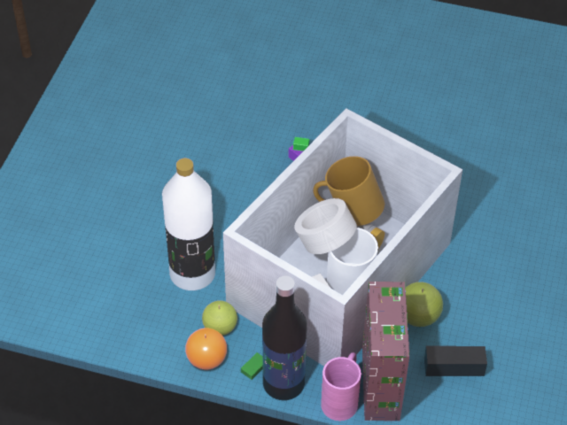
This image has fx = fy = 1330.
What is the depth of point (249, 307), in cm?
245.4
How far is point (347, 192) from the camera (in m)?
2.475
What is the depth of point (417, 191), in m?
2.538
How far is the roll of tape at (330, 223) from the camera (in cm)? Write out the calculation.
Real size ≈ 10.1 cm
Edges: (300, 238), (350, 214)
Size in pixels = sqrt((350 - 300)^2 + (238 - 214)^2) = 55 px
Distance from the camera = focal length * real size / size in pixels = 1330 * 10.1 / 55 = 244.2 cm
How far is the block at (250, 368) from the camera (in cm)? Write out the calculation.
Real size ≈ 4.3 cm
Edges: (245, 375), (261, 358)
Size in pixels = sqrt((261 - 245)^2 + (375 - 358)^2) = 23 px
Distance from the camera = focal length * real size / size in pixels = 1330 * 4.3 / 23 = 248.7 cm
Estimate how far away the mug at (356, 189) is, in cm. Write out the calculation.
Real size ≈ 12.9 cm
Edges: (327, 171), (384, 207)
Size in pixels = sqrt((384 - 327)^2 + (207 - 171)^2) = 67 px
Distance from the camera = focal length * real size / size in pixels = 1330 * 12.9 / 67 = 256.1 cm
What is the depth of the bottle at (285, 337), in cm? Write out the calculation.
Real size ≈ 7.4 cm
Edges: (262, 337), (306, 337)
Size in pixels = 306 - 262 = 44 px
Distance from the camera = focal length * real size / size in pixels = 1330 * 7.4 / 44 = 223.7 cm
